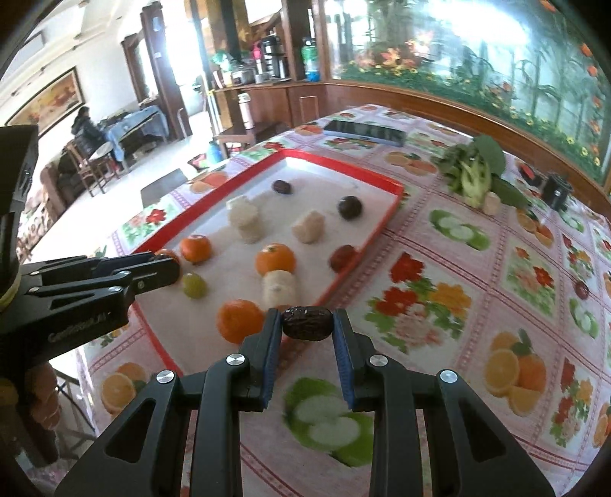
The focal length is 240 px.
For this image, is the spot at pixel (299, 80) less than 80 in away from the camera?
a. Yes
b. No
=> a. Yes
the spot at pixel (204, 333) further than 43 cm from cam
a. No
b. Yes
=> a. No
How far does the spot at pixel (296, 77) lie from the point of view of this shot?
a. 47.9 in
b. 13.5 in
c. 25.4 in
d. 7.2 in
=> a. 47.9 in
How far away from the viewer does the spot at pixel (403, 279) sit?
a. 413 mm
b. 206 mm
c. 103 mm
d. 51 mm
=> b. 206 mm
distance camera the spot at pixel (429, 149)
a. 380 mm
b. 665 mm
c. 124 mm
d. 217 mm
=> a. 380 mm
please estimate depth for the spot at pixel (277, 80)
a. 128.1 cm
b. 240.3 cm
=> a. 128.1 cm
